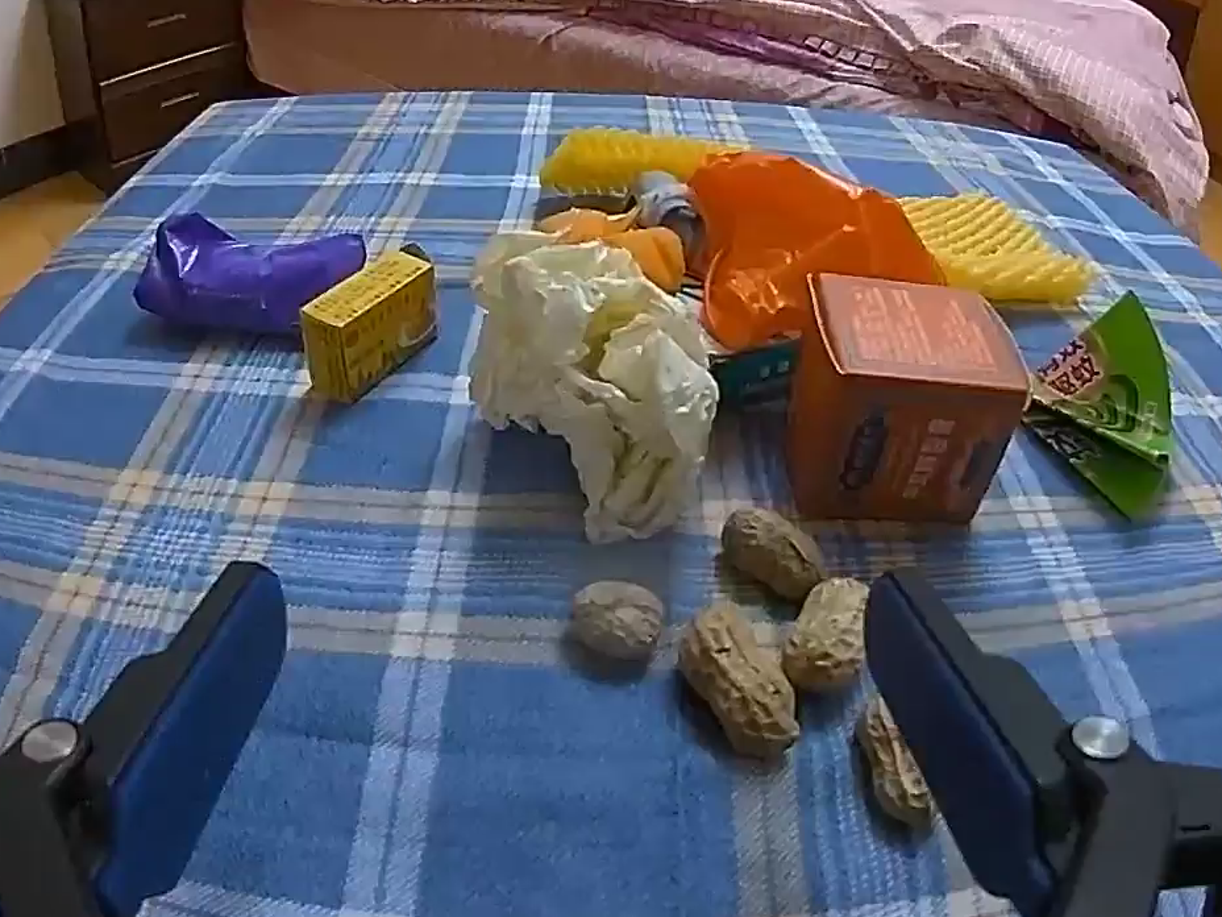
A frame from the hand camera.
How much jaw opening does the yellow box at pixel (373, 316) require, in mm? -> about 30 millimetres
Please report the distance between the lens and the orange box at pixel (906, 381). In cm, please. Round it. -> about 16 centimetres
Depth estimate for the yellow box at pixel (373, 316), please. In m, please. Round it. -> about 0.22 metres
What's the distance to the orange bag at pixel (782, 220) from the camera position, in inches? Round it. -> about 8 inches
